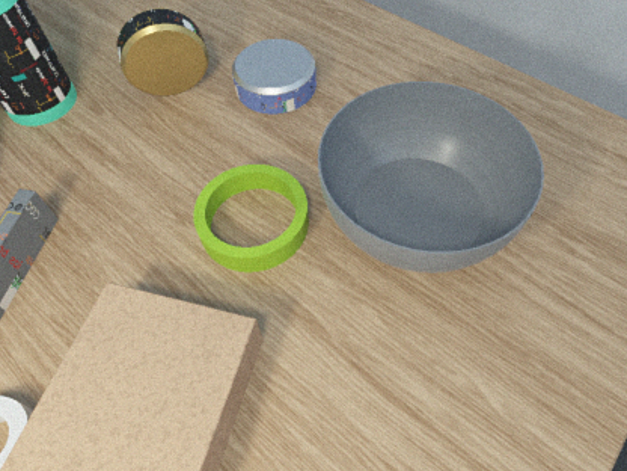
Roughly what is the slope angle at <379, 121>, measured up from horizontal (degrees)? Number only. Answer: 70
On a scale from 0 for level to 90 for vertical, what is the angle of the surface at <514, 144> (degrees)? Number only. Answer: 82
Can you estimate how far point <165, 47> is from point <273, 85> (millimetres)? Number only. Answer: 110
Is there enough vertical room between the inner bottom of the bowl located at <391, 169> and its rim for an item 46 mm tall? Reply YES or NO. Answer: YES
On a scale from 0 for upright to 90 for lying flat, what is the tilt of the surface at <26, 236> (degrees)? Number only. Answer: 0
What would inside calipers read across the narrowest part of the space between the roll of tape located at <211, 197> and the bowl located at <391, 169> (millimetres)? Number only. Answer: 20
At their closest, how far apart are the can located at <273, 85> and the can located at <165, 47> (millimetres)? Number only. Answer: 25
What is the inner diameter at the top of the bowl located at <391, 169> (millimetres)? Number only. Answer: 167
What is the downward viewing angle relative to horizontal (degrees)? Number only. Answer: 58
